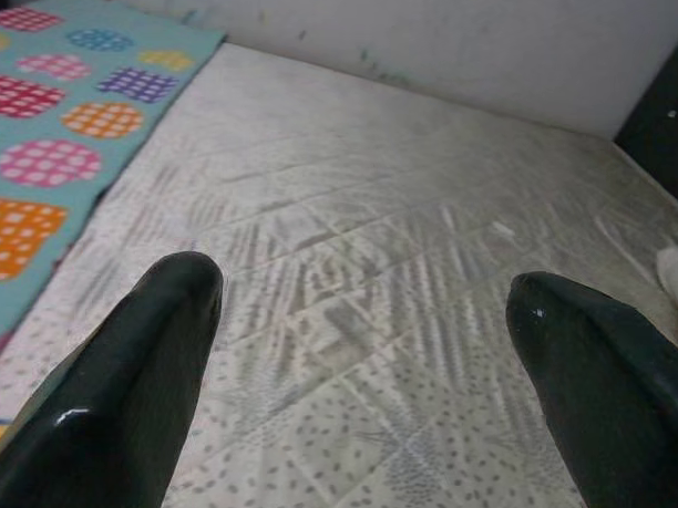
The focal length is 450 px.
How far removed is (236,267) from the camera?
570 millimetres

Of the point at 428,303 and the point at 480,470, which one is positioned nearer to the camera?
the point at 480,470

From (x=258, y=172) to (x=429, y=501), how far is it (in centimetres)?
54.1

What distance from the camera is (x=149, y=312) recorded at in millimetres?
73

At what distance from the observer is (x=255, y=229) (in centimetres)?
63.6

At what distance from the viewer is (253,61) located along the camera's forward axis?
1.130 metres

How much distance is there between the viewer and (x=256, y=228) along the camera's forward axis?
2.097ft

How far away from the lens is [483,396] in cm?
50.9

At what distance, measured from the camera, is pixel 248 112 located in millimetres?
909

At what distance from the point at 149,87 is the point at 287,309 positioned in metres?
0.591

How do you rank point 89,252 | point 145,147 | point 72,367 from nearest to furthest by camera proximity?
point 72,367 < point 89,252 < point 145,147

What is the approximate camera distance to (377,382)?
1.605 ft

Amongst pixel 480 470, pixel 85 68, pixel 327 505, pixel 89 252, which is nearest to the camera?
pixel 327 505

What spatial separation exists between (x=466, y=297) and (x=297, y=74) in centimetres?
76.7

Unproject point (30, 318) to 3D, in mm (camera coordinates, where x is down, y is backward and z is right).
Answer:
(64, -447, -306)

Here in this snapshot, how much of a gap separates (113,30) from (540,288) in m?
1.203

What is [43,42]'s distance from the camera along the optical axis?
2.943 ft

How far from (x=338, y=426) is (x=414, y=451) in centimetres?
7.8

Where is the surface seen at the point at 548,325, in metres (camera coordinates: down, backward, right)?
(0.014, -0.086, 0.040)

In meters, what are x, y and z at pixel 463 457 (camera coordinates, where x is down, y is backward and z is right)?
(0.201, -0.445, 0.123)

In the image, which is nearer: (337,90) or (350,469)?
(350,469)

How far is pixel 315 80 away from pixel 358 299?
0.752m
